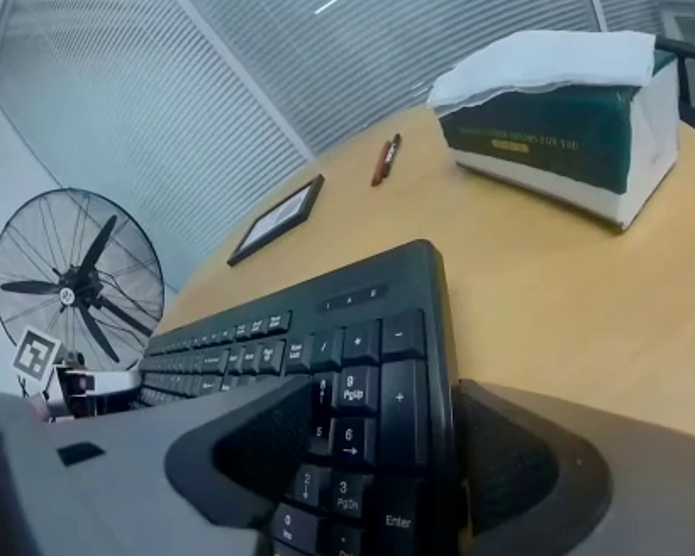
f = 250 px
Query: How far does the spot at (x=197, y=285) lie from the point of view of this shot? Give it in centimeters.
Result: 58.3
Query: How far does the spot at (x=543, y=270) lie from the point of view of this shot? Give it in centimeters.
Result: 11.3
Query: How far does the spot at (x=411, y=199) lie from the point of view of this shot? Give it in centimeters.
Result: 24.0
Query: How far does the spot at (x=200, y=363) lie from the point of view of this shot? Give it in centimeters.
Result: 14.5
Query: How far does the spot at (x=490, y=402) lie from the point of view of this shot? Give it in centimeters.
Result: 6.8
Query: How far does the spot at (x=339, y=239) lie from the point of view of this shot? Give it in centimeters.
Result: 27.7
